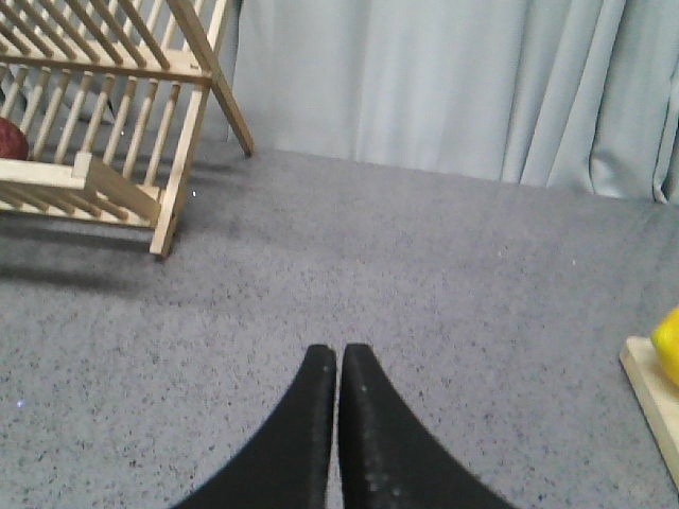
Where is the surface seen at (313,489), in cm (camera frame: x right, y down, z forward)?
(-0.3, 3.1, 6.4)

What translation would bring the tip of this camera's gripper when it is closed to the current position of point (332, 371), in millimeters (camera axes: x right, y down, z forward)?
(-1, -7, -18)

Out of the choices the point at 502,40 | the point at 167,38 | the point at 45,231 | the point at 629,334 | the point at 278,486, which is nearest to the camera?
the point at 278,486

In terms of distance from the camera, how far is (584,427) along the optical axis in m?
0.338

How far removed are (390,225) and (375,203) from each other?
0.055 m

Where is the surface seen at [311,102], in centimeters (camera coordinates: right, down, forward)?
(-3.8, -17.4, 69.7)

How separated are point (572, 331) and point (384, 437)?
0.394m

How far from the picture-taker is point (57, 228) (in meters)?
0.500

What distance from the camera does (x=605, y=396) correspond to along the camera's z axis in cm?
36.3

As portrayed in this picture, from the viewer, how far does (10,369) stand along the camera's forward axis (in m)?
0.342

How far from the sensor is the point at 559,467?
31.0 cm

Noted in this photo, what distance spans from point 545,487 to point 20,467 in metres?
0.288

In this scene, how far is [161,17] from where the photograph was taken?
1.817 ft

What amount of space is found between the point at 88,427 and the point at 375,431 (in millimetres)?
287

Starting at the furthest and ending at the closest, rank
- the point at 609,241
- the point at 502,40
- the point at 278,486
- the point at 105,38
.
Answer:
the point at 502,40 → the point at 609,241 → the point at 105,38 → the point at 278,486

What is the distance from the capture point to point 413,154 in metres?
0.711

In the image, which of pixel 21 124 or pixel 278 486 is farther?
pixel 21 124

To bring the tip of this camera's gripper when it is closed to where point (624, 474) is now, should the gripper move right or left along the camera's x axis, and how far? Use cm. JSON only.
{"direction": "right", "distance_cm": 16.6}

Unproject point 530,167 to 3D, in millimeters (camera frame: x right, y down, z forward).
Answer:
(249, -87, 686)

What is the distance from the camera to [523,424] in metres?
0.335

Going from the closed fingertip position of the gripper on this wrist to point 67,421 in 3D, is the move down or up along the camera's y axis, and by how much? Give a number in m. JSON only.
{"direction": "down", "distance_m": 0.078}

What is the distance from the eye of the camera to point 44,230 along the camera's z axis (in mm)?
496

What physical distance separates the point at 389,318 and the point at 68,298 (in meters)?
0.252

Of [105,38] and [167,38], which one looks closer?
[105,38]

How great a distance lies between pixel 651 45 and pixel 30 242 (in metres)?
0.668

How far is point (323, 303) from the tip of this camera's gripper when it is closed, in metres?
0.315

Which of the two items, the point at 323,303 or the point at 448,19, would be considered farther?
the point at 448,19
